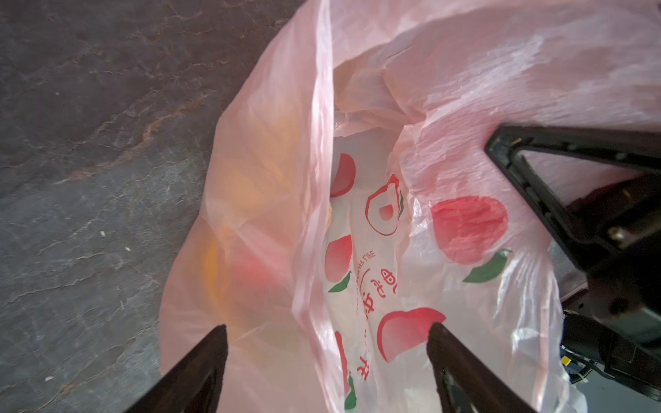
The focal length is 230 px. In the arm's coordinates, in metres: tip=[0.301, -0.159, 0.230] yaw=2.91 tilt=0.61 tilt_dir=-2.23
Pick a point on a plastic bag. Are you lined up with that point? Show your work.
Plastic bag: pixel (556, 76)
Where the gripper would land if it went straight down: (281, 259)
Offset right in the image ≈ 0.098 m
Offset up in the image ≈ 0.104 m
Image right, in the arm's axes = (cos(yaw), sin(yaw)) = (cos(2.91), sin(2.91)) = (-0.973, 0.230)
Image up, in the arm's axes = (-sin(yaw), cos(yaw)) = (-0.230, -0.973)
Move = offset right × image right + offset up × image up = 0.098 × (-0.973, 0.230) + 0.104 × (-0.230, -0.973) = (-0.119, -0.079) m
New position = tip + move = (0.301, -0.159) + (-0.119, -0.079) = (0.182, -0.238) m
Distance to move = √((-0.119)² + (-0.079)²) = 0.143 m
Lined up (within 0.02 m)? 0.143 ≥ 0.02, so no
